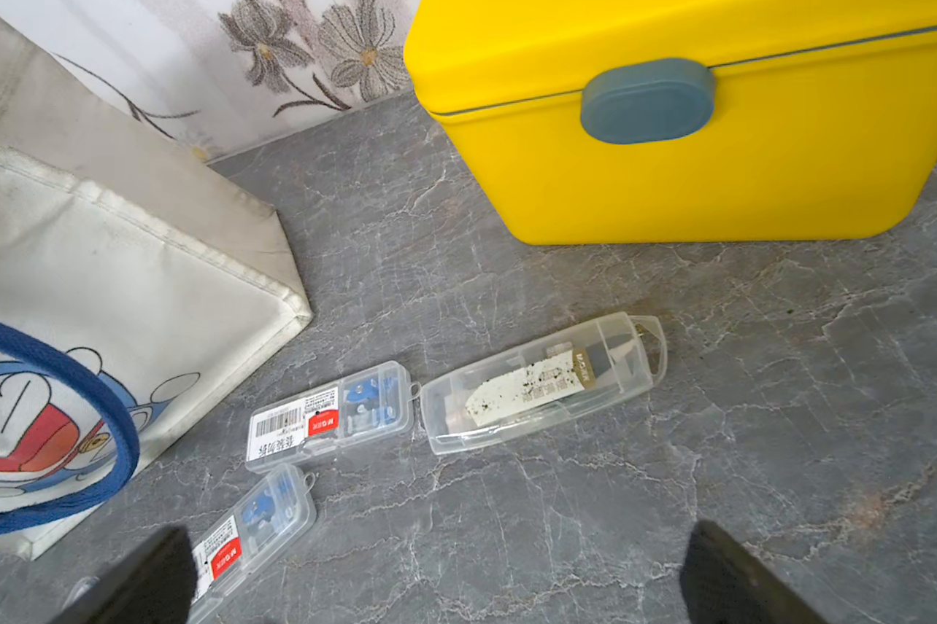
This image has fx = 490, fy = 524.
The canvas bag at column 65, row 292 closer than 15 cm to the fingertips?
No
How would the gripper need to translate, in its own coordinates, for its tips to touch the yellow box at column 703, row 40? No need to be exact. Use a full sentence.
Reaching the yellow box at column 703, row 40 means the fingers travel 9 cm to the right, 8 cm up and 12 cm forward.
